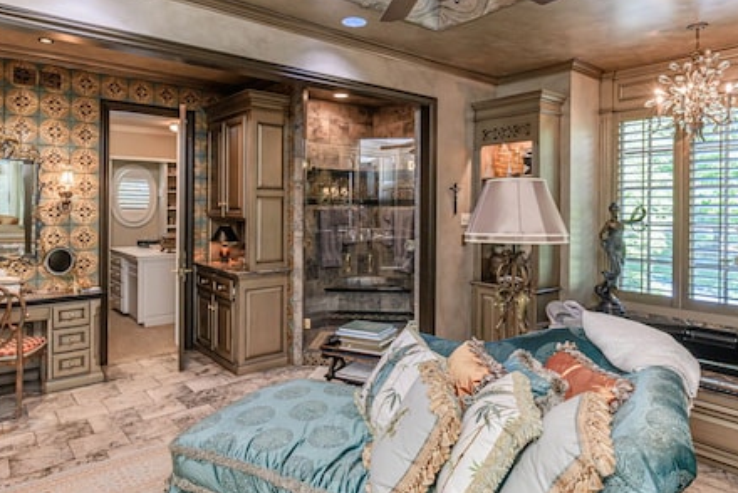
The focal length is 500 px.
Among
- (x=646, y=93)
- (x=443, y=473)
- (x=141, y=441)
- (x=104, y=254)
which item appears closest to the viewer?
(x=443, y=473)

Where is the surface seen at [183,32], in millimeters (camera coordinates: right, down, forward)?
(-1140, -1335, 3147)

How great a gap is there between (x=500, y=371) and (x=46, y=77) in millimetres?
4643

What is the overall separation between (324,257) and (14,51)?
10.5ft

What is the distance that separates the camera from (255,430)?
7.49 feet

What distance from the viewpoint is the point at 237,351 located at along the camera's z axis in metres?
4.66

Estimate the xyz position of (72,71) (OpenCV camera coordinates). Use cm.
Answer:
(-267, -160, 468)

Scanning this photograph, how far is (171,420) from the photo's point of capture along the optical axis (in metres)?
3.71

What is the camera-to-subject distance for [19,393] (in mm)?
3775

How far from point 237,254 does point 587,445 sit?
441cm

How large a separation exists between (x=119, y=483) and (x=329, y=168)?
3571 millimetres

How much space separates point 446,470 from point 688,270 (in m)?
3.27

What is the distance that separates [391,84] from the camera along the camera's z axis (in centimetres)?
421

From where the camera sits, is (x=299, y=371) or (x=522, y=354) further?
(x=299, y=371)

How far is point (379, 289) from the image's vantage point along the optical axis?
5.69m

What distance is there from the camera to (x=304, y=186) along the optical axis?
190 inches

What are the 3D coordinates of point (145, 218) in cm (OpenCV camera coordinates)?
(-347, -45, 810)

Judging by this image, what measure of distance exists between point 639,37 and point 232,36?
2935 mm

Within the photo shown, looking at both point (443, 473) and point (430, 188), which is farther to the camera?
point (430, 188)

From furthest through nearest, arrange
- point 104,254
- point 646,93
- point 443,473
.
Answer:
point 104,254 → point 646,93 → point 443,473

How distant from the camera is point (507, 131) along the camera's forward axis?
4.43m

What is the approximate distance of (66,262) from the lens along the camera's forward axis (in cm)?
477

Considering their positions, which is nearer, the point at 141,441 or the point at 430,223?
the point at 141,441
